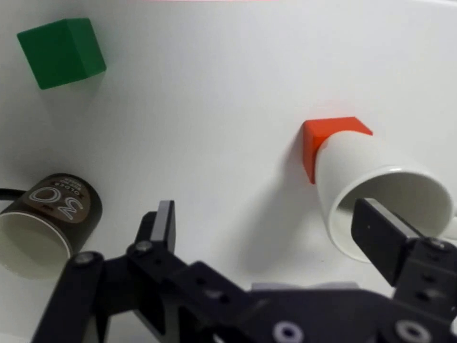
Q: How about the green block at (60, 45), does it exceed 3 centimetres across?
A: Yes
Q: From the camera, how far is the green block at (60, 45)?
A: It's roughly 28.1 centimetres from the lens.
